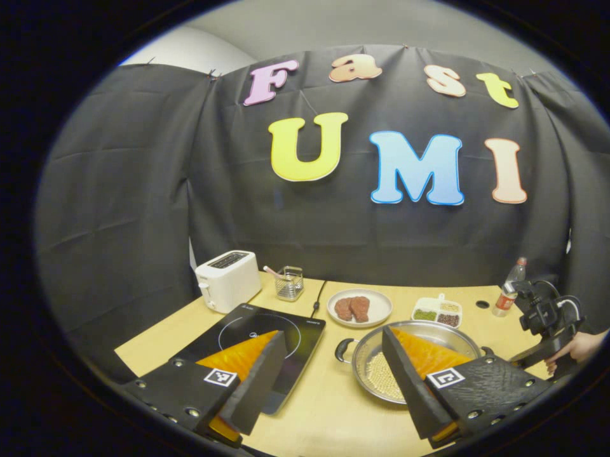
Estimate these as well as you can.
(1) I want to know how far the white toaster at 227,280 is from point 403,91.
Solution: 101.5 cm
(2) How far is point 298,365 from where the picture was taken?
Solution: 33.2 cm
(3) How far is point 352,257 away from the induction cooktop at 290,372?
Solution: 58.0 cm
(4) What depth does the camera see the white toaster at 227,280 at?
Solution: 58.6 cm
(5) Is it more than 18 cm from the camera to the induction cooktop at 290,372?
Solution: yes
